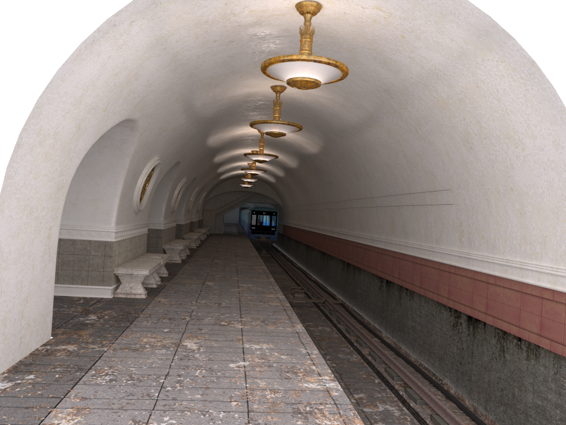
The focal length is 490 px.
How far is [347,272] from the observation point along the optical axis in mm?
15325

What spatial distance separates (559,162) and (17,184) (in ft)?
17.4

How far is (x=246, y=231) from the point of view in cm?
4095

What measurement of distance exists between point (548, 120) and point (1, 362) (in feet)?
19.0

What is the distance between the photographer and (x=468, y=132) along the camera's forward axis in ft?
21.4

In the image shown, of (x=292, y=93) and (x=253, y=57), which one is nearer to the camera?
(x=253, y=57)

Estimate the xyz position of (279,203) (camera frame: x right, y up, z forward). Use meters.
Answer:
(-0.21, 0.62, 33.43)

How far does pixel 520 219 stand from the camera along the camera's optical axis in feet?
19.7

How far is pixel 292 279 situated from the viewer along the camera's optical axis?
21.1 metres

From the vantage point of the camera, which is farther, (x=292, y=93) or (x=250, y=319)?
(x=292, y=93)

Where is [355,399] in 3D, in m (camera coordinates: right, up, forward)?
(1.11, -2.86, 7.50)

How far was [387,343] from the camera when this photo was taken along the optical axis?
10312 millimetres

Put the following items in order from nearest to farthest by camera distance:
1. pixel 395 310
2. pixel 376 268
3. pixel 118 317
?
pixel 118 317 → pixel 395 310 → pixel 376 268

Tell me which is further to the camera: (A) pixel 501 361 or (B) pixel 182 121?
(B) pixel 182 121

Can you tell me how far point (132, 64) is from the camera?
5439 millimetres

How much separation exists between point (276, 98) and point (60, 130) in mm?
4960

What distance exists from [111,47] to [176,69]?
1893 mm

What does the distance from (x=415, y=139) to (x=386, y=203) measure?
10.3ft

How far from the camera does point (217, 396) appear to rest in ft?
14.0

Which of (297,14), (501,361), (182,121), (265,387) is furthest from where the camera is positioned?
(182,121)

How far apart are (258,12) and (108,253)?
4.92 m

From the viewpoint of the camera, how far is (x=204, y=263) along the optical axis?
49.1 feet

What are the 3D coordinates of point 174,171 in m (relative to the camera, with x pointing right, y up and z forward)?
(-3.06, 1.16, 13.81)
